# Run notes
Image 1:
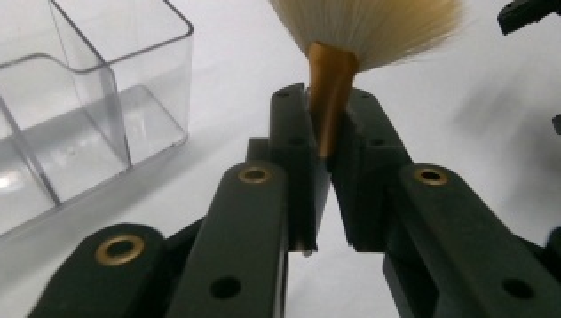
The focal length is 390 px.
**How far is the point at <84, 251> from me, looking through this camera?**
about 6 centimetres

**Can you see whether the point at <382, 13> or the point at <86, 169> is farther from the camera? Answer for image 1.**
the point at <86, 169>

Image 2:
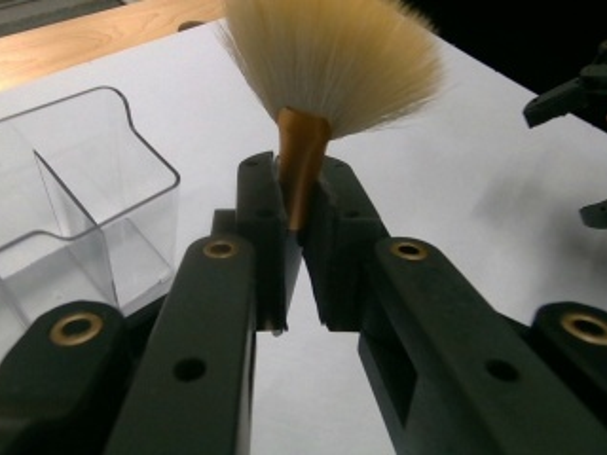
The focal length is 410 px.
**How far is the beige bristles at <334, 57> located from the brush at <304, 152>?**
about 2 centimetres

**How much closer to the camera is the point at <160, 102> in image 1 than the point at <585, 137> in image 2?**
29 centimetres

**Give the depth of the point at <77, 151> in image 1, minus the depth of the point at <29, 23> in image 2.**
-117 centimetres

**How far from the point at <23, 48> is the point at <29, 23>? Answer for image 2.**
about 132 centimetres

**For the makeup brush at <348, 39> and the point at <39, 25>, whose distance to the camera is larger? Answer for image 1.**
the point at <39, 25>

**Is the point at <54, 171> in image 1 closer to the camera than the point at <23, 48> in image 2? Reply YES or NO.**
YES

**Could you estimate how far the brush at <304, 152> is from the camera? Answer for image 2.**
about 10 centimetres

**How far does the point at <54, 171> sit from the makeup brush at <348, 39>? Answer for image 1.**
about 16 centimetres

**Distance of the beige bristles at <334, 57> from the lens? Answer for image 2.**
about 8 centimetres

